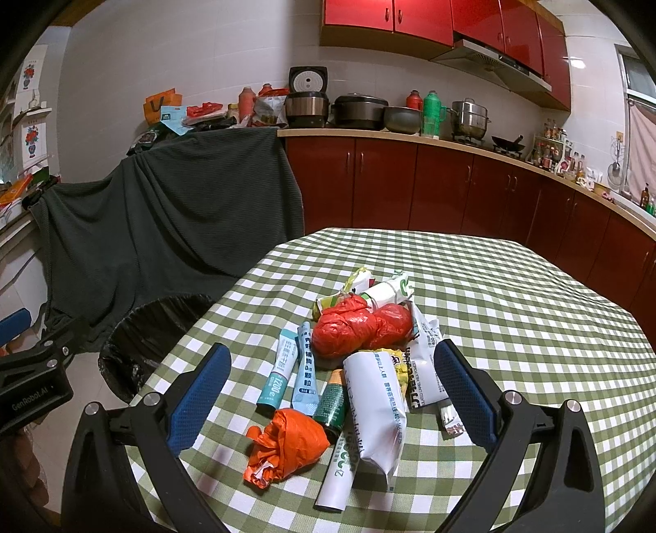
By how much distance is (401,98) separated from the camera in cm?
144.4

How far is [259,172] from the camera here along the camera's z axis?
46.51 inches

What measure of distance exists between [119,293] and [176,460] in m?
1.53

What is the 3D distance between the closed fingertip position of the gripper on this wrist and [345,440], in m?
0.08

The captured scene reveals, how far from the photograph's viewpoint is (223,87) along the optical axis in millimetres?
1295

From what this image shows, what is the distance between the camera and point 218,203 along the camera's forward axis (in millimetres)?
1212

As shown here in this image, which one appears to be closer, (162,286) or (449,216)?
(162,286)

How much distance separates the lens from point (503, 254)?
1.486 ft

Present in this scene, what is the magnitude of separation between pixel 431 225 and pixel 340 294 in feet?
4.34

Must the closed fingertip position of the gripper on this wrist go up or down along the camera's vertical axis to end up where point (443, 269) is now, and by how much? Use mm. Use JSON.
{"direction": "up", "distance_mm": 46}

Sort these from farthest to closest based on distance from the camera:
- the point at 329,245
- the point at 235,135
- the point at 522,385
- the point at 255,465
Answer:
the point at 235,135 → the point at 329,245 → the point at 522,385 → the point at 255,465

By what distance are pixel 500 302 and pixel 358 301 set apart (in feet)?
0.71

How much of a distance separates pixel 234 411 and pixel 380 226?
4.435 ft

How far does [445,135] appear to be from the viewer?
4.789 feet

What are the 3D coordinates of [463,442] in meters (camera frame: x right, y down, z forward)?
(0.102, 0.129, 0.144)

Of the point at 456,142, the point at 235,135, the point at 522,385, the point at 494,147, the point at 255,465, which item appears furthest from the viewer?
the point at 494,147

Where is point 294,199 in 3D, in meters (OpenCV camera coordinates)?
(-0.193, -0.393, 1.252)

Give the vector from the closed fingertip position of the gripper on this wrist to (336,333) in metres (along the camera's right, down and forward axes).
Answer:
(0.003, 0.009, 0.069)

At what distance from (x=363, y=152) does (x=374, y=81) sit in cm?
78.3

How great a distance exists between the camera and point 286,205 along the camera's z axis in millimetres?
1282

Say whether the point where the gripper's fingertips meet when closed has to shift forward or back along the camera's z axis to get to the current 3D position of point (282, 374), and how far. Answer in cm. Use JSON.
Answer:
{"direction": "forward", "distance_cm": 6.0}

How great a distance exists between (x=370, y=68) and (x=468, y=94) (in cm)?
82.0

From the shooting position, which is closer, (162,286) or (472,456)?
(472,456)

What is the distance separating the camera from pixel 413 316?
214 mm

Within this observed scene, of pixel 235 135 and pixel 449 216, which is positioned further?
pixel 449 216

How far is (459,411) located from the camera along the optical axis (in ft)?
0.25

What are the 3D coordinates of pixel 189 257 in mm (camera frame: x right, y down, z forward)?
(-828, -109, 1300)
